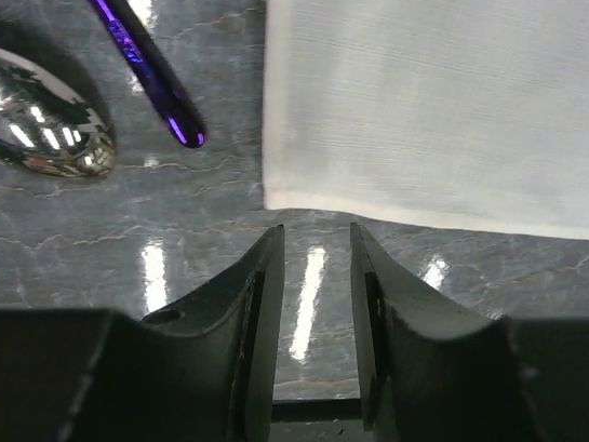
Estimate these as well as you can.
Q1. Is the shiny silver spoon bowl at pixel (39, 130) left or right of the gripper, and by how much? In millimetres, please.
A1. Left by 96 mm.

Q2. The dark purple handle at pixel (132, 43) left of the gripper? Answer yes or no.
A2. Yes.

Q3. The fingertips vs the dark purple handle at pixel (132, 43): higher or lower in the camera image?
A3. Lower.

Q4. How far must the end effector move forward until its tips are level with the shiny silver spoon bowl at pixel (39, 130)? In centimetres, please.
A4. 2.7 cm.

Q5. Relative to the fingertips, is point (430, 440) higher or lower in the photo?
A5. Lower.

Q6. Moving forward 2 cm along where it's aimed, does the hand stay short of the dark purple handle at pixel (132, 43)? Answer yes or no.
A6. Yes.

